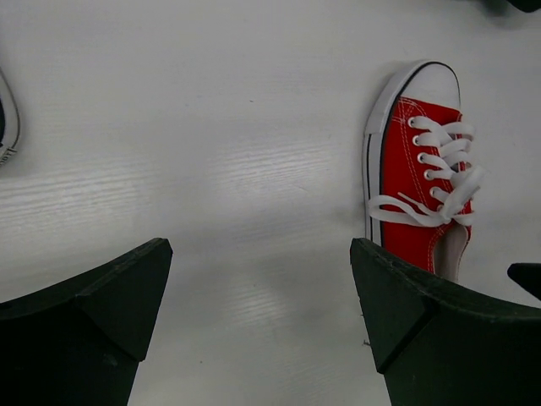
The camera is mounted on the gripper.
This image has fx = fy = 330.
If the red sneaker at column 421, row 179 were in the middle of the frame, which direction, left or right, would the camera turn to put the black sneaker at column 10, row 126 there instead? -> Left.
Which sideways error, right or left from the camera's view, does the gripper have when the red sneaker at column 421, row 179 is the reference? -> Left.
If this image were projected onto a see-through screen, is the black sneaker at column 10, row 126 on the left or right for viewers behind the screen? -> Right.
